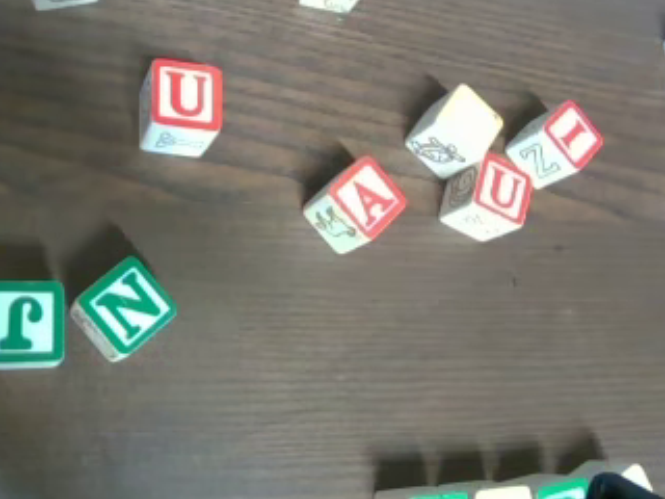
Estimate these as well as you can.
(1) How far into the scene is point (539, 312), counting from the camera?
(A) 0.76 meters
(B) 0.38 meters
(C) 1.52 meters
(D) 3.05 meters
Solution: B
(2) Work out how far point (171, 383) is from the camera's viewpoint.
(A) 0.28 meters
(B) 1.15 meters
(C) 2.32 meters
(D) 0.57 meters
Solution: A
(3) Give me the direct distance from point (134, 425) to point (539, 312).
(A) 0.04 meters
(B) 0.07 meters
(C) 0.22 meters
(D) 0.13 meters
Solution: C
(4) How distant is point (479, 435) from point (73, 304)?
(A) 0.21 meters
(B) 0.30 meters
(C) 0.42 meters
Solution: A
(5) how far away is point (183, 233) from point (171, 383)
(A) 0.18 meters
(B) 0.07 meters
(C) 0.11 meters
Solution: B
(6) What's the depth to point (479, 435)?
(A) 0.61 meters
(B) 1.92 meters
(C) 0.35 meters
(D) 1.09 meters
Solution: C
